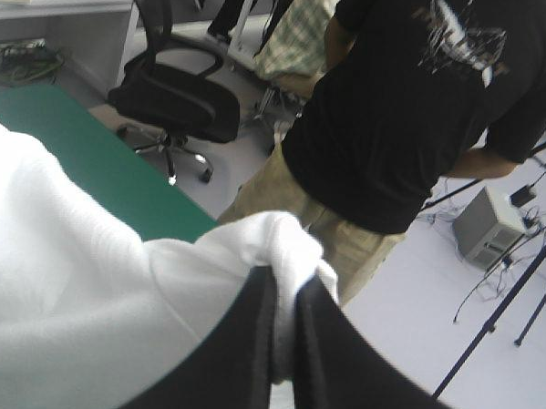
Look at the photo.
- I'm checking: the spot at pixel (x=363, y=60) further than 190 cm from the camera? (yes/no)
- No.
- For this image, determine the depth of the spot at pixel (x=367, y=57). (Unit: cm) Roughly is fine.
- The spot at pixel (x=367, y=57) sits about 82 cm away.
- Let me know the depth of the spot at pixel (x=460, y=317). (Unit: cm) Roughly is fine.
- Looks like 203 cm.
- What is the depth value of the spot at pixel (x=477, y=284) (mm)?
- About 2241 mm.
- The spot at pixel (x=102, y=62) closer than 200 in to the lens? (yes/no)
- Yes.
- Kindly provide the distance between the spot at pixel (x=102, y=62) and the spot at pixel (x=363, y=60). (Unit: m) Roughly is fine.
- Estimated: 1.52 m.
